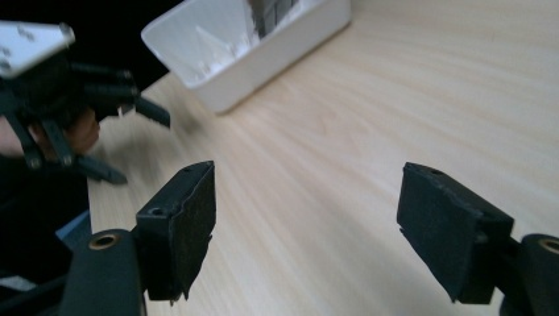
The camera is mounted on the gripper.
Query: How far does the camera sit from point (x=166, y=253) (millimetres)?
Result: 67mm
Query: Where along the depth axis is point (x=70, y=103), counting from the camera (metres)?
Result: 0.267m
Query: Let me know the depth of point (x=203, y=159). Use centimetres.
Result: 29.2cm
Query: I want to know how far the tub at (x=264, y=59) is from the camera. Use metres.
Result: 0.320m
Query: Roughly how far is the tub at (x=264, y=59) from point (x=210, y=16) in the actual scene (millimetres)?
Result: 154mm
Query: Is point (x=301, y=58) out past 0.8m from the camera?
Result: No
